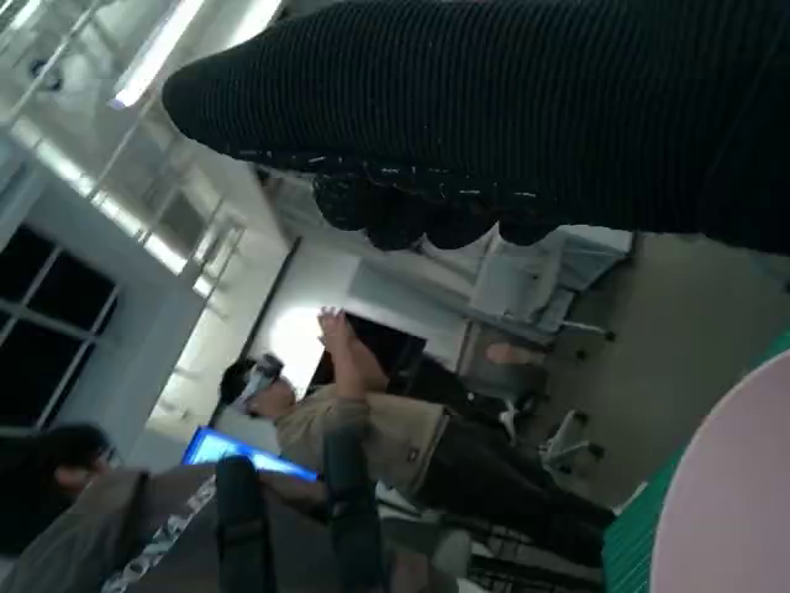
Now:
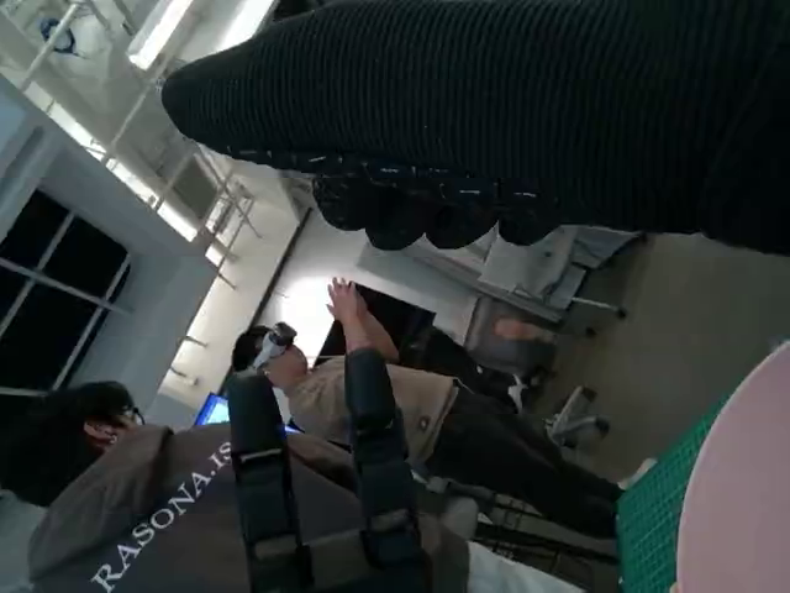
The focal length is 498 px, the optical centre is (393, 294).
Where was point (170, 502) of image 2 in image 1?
[145, 551]
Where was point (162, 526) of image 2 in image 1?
[135, 579]
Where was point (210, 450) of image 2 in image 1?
[189, 493]
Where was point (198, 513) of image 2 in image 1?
[174, 559]
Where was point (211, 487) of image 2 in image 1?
[189, 531]
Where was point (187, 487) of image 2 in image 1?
[162, 533]
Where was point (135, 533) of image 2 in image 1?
[107, 586]
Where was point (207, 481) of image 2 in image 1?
[184, 526]
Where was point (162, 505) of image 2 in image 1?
[135, 555]
